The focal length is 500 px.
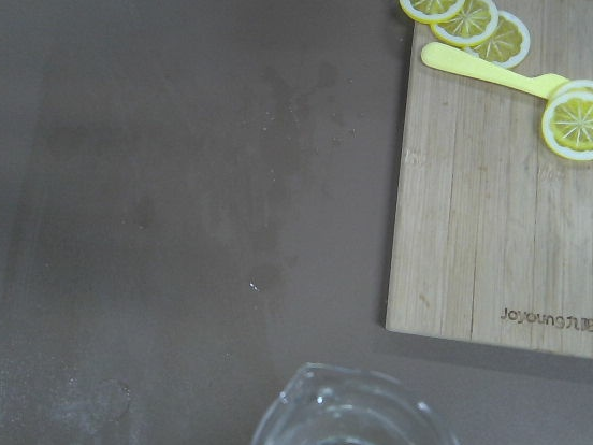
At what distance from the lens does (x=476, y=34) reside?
0.426m

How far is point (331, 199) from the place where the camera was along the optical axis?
428mm

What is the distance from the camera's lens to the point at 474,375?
388 millimetres

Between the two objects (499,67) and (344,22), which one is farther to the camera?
(344,22)

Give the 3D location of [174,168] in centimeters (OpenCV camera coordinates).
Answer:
(-10.9, -4.8, 44.5)

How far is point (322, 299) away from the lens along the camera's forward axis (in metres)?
0.409

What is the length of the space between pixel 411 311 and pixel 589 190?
175 millimetres

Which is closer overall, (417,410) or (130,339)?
(417,410)

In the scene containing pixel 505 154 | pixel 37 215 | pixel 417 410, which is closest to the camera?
pixel 417 410

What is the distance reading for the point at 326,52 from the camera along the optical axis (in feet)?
1.513

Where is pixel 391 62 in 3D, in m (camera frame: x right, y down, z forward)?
(0.087, -0.146, 0.454)

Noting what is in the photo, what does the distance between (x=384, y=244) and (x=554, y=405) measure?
7.04 inches

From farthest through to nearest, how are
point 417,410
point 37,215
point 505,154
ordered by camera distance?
1. point 37,215
2. point 505,154
3. point 417,410

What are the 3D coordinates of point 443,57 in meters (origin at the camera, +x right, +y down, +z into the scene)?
(0.126, -0.142, 0.425)

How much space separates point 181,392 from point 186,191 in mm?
168

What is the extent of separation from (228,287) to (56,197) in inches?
6.98

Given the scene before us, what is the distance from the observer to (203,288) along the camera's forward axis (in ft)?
1.372

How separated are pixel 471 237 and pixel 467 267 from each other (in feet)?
0.081

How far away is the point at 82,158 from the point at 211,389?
9.28 inches

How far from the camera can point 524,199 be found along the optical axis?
1.314ft

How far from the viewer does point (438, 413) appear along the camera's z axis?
15.09 inches

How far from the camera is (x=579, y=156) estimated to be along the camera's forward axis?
15.70 inches
